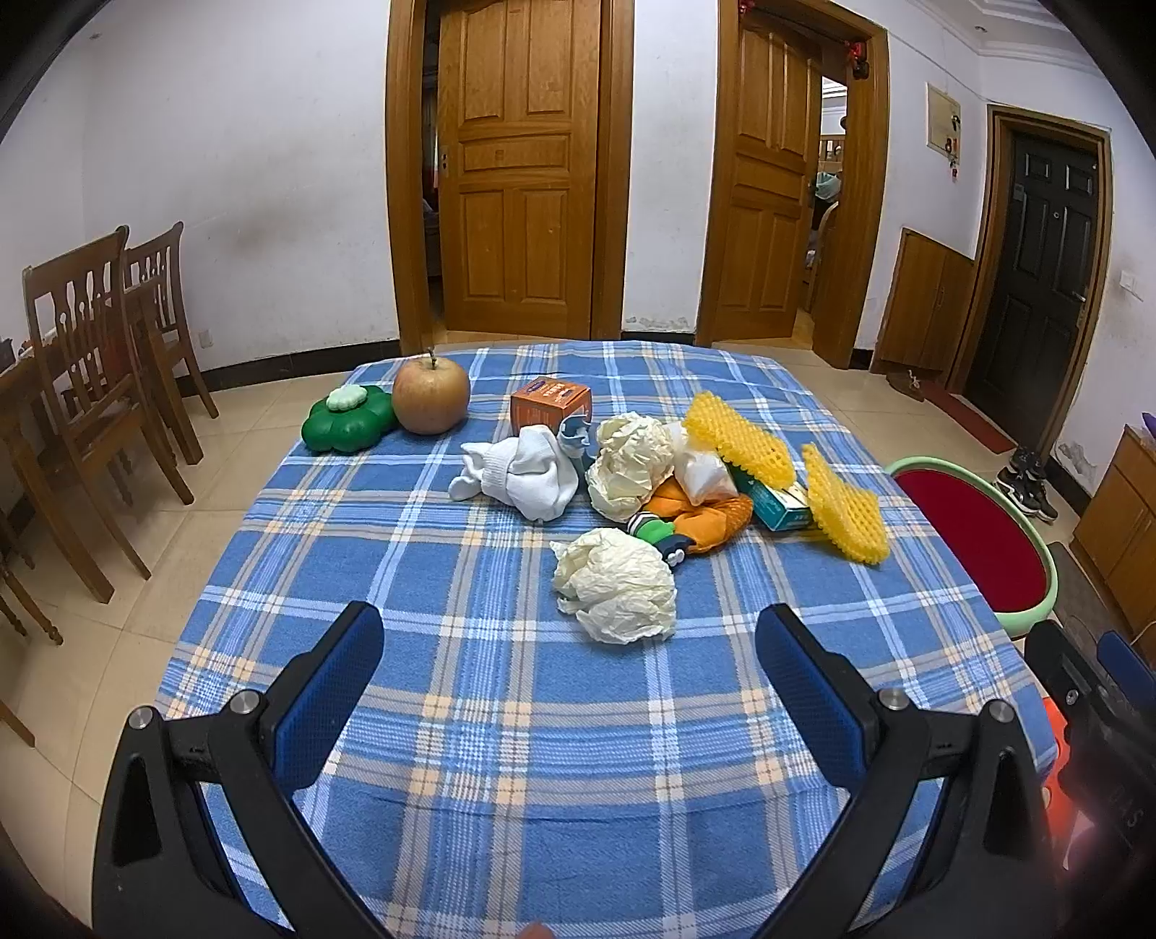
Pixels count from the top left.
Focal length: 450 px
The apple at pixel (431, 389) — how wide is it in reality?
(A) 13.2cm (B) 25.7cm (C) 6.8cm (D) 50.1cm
C
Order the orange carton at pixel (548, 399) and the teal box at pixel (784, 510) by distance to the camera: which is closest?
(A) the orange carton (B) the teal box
B
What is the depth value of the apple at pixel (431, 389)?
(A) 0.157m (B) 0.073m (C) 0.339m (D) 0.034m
C
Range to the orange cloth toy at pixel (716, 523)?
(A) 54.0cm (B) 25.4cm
B
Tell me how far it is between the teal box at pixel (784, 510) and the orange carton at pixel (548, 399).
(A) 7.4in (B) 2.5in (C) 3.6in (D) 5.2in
A
